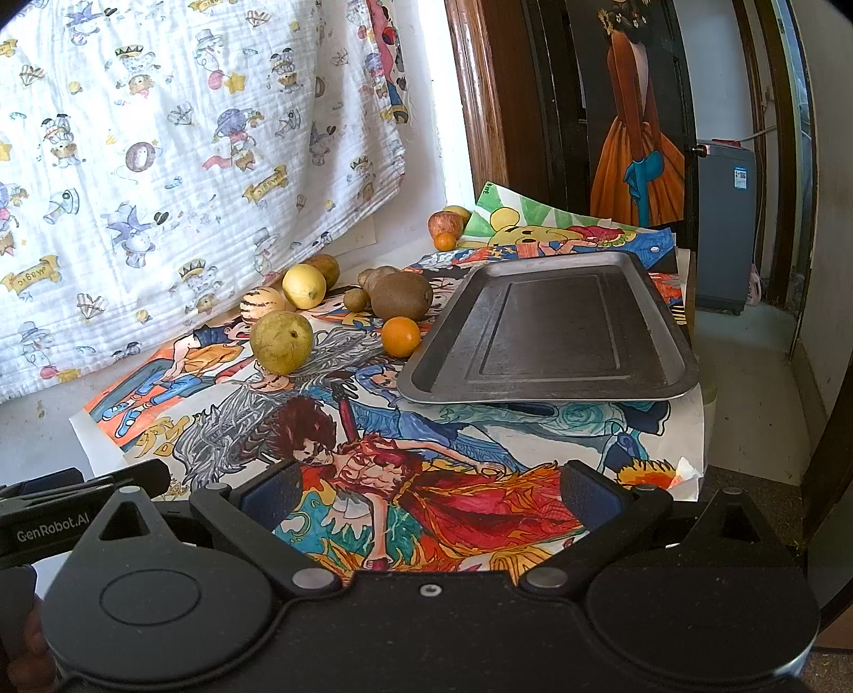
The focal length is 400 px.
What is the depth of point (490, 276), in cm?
48.1
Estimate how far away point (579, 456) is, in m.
0.202
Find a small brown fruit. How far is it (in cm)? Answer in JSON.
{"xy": [355, 298], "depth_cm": 43.4}
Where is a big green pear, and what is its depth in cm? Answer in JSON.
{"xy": [280, 341], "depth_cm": 30.5}
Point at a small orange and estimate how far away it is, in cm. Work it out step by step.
Pixel: (400, 335)
Opposite edges: (400, 316), (400, 358)
Size in pixels = 358 - 316 = 42 px
True size: about 3.4 cm
Distance from the camera = focal length * true size / size in pixels = 400 * 3.4 / 42 = 32.4 cm
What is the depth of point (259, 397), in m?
0.298
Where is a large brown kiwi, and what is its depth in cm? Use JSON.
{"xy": [400, 295], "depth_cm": 37.7}
